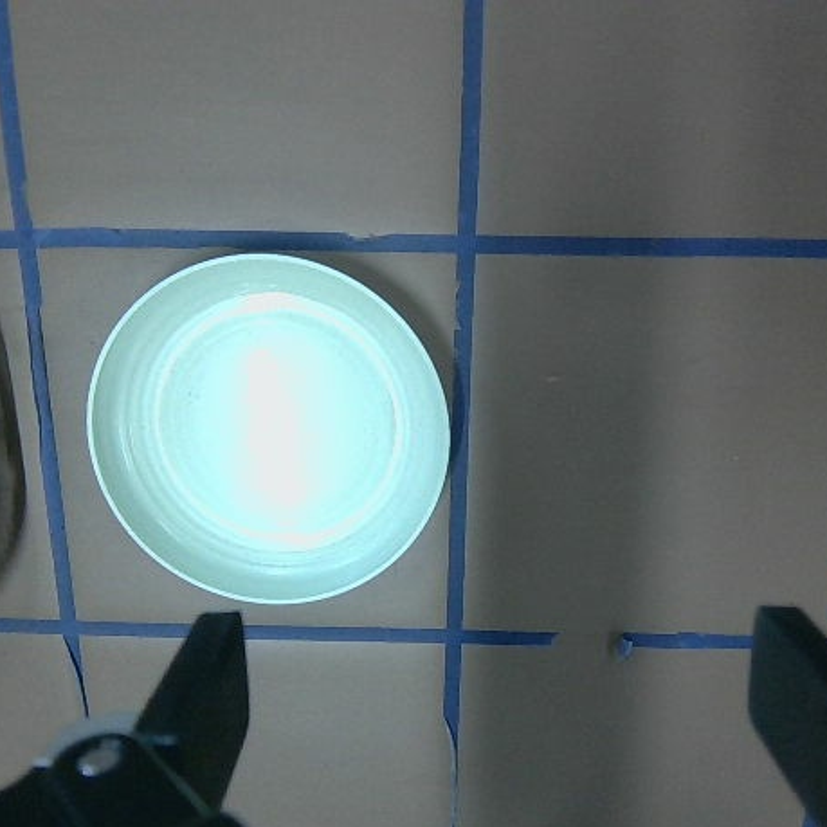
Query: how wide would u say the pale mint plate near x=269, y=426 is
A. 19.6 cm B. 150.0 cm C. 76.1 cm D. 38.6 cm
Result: A
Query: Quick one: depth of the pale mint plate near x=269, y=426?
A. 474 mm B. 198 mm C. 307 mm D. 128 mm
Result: A
